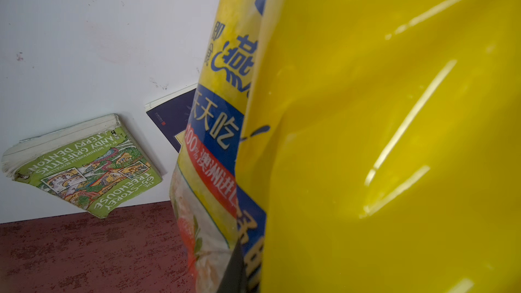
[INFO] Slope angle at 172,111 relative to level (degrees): 6
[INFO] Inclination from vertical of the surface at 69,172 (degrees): 82
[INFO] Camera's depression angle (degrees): 27
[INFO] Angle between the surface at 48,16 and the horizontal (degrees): 0
